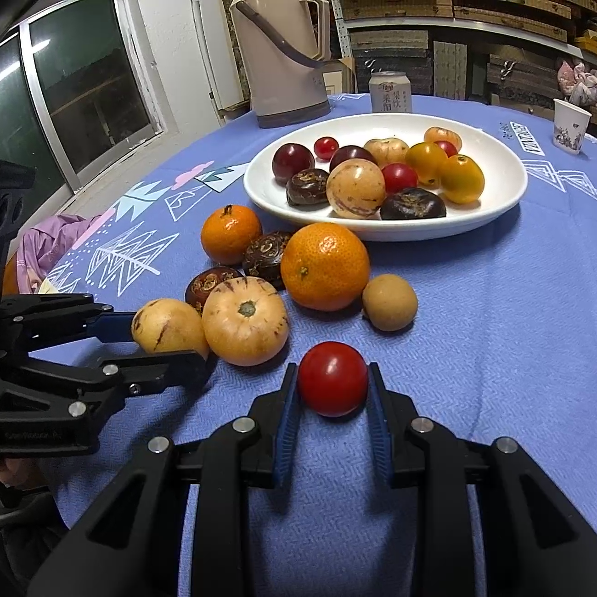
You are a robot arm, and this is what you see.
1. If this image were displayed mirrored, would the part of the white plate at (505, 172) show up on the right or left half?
Left
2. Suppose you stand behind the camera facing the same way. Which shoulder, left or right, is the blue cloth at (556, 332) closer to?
Right
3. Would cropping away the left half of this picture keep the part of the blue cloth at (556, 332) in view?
Yes
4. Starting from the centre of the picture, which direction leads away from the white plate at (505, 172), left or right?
Left
